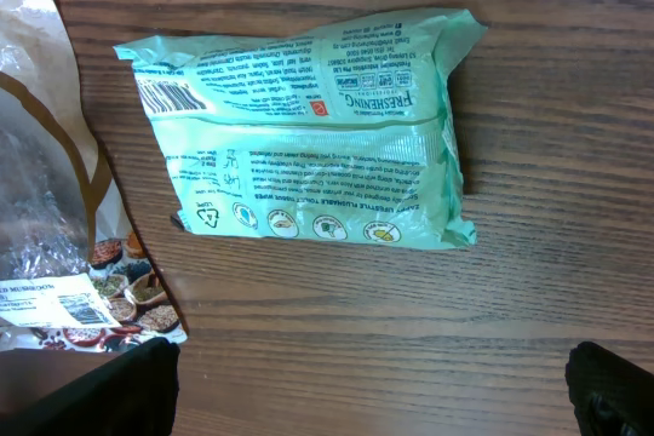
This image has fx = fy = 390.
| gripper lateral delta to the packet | 2.2 centimeters to the left. |
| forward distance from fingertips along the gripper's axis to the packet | 5.2 centimeters. |
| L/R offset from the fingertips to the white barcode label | 15.3 centimeters to the left. |
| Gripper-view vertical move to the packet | Up. |
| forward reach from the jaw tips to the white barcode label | 8.1 centimeters. |
